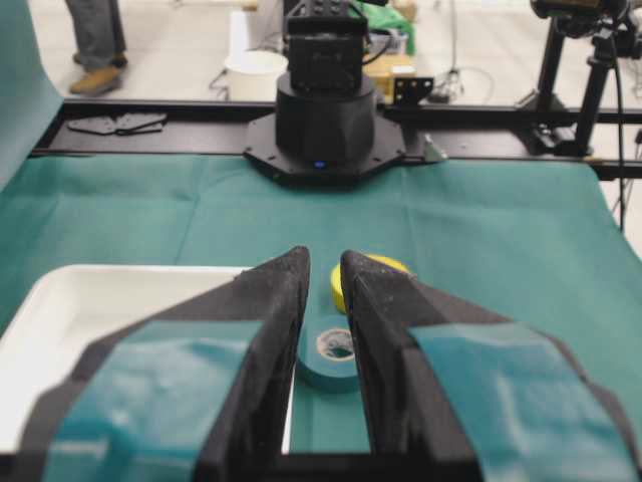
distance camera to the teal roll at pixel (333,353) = 507mm.
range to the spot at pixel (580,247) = 646mm.
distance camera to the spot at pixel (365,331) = 100mm.
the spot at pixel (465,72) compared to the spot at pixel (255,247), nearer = The spot at pixel (255,247).
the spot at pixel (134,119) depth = 918mm.
